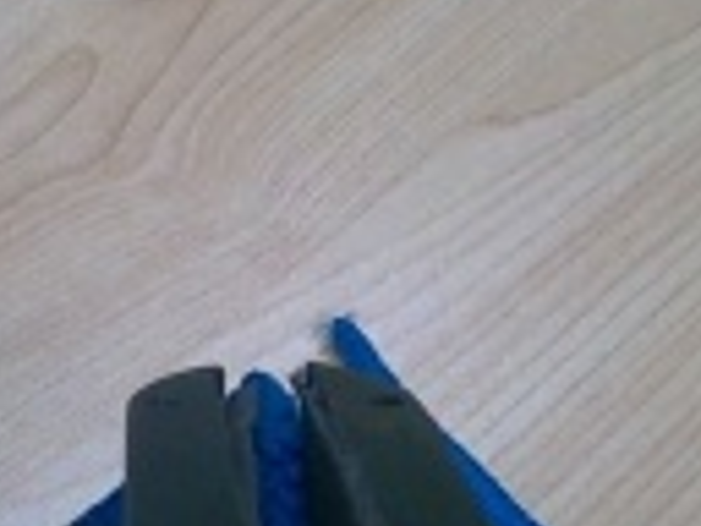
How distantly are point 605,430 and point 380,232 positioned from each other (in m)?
0.045

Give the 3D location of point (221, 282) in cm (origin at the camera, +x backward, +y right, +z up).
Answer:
(-17.9, -2.0, -0.3)

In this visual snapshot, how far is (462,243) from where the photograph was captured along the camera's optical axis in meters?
0.194

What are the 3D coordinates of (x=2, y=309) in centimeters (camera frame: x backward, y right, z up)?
(-16.7, -5.0, -0.6)

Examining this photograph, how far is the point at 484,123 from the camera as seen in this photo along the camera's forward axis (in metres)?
0.208

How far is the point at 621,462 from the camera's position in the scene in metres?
0.180

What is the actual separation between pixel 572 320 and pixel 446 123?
0.130ft

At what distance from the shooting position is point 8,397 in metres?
0.160

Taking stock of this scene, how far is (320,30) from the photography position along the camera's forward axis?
0.688ft

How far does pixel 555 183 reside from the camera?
0.205 meters

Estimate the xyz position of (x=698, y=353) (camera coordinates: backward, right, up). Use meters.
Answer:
(-0.194, 0.052, -0.015)

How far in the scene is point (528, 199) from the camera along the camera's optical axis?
0.202 meters

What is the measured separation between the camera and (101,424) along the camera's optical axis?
16.2cm

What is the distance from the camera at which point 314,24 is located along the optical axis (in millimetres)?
210

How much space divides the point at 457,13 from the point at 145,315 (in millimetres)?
84
